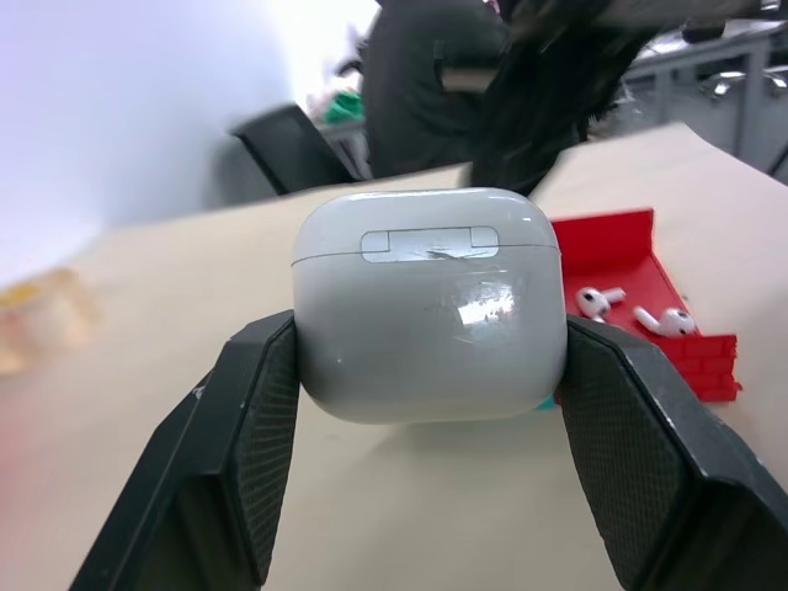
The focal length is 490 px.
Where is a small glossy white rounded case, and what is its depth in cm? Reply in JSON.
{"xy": [431, 317], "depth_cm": 8.8}
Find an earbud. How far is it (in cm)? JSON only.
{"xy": [677, 323], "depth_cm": 24.3}
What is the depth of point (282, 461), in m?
0.082
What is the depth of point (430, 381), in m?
0.089
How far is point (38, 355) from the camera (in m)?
0.414
